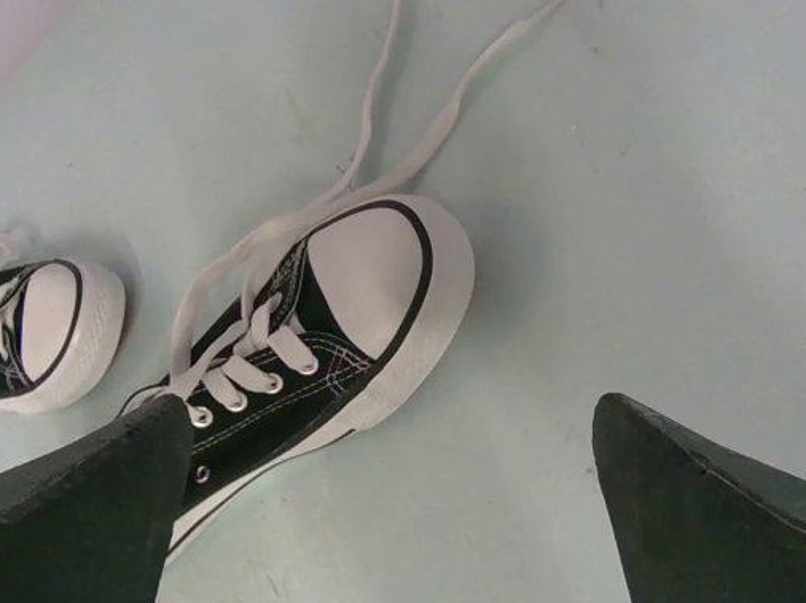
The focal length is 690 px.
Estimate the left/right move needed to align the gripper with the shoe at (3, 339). left by 22.3 centimeters
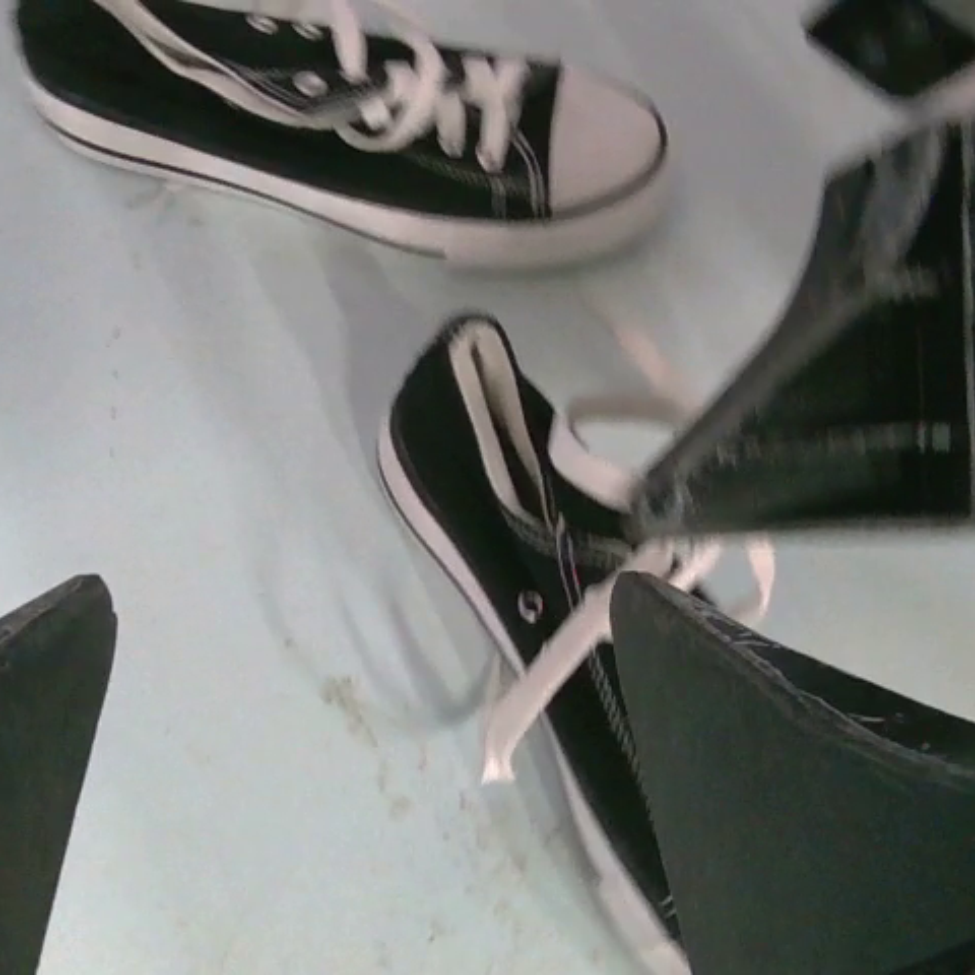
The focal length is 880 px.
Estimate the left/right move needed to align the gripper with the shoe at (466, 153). right by 4.1 centimeters
